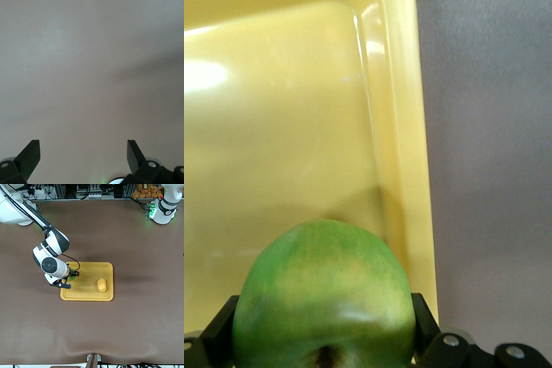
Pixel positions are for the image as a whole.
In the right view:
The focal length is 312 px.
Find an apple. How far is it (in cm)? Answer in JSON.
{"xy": [323, 310], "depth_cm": 10.7}
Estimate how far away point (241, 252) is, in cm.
20.5
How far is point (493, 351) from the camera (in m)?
0.231
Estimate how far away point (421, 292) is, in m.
0.176
